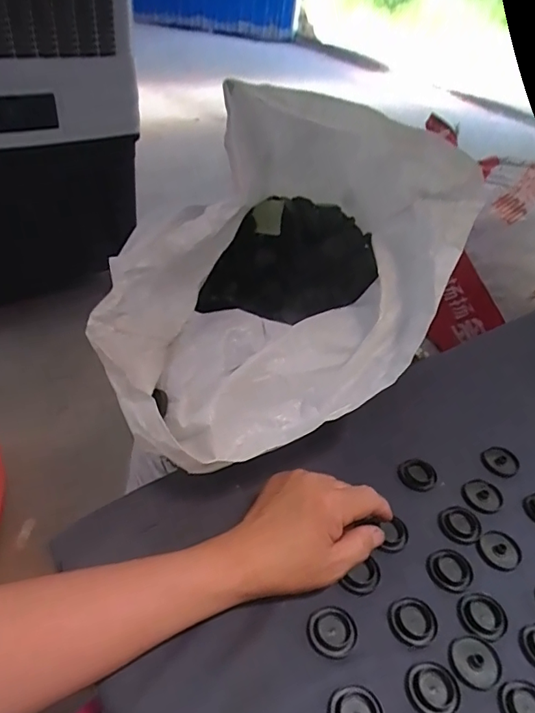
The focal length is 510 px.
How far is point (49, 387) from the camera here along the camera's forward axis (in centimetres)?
128.7

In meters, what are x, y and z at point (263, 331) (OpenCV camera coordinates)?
(-0.004, -0.024, 0.491)

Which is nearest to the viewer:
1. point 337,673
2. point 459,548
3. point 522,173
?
point 337,673

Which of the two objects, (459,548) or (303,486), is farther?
(459,548)

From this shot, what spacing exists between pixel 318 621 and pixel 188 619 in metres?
0.09

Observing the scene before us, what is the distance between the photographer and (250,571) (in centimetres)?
34.1

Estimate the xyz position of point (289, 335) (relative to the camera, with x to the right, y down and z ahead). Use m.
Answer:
(0.020, -0.020, 0.471)

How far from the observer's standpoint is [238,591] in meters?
0.34

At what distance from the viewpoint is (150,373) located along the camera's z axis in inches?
18.79

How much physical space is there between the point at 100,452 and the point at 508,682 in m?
1.01

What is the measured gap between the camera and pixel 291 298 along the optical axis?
2.222 ft

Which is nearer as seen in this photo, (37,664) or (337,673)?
(37,664)

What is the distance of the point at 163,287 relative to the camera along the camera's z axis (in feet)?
1.58

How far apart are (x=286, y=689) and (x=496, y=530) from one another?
0.725 feet

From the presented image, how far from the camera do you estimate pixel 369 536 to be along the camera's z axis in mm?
381

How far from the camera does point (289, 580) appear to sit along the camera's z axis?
346mm

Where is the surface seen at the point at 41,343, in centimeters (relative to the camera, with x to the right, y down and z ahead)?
(-59.9, -3.4, 134.8)

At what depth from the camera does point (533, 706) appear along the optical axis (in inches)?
12.94

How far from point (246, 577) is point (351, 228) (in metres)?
0.52

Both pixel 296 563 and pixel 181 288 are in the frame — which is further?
pixel 181 288

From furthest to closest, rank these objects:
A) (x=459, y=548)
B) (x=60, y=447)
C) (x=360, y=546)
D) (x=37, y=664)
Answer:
(x=60, y=447), (x=459, y=548), (x=360, y=546), (x=37, y=664)

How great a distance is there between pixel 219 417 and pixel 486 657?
25.9 cm

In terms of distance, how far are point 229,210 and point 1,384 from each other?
1.02 m
